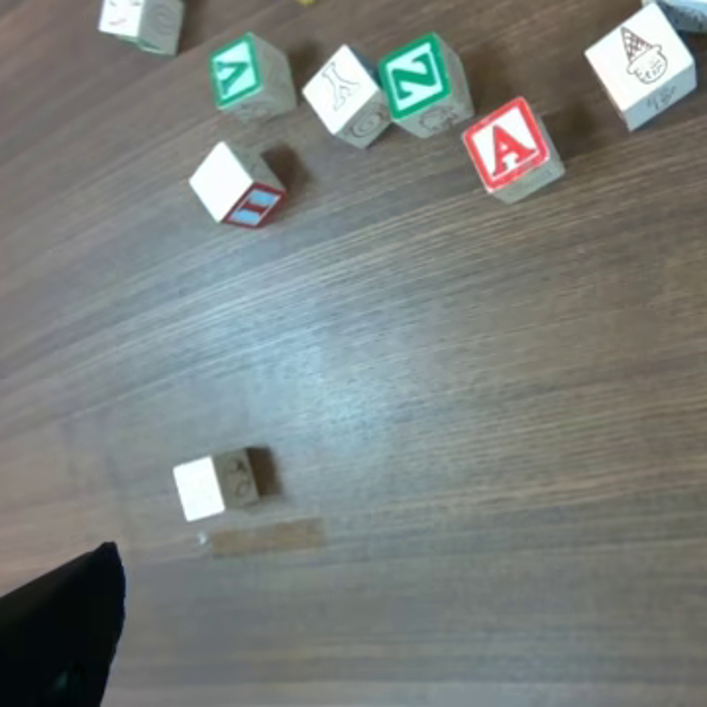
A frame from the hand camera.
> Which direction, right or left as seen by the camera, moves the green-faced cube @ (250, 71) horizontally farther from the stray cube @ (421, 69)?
Left
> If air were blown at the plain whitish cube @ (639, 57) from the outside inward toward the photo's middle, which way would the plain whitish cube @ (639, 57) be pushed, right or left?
Left
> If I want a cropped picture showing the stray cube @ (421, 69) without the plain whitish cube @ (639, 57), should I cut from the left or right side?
Right
